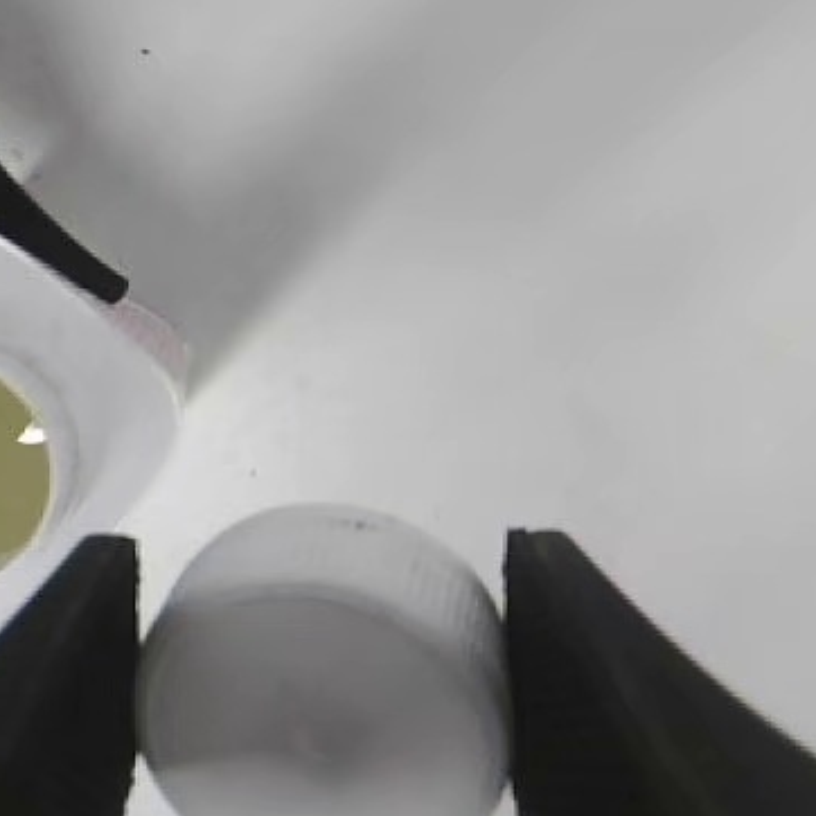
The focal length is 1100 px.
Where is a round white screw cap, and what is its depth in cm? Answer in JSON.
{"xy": [325, 693], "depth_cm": 10.7}
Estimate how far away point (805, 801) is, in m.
0.071
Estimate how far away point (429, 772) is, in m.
0.109
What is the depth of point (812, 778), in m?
0.074
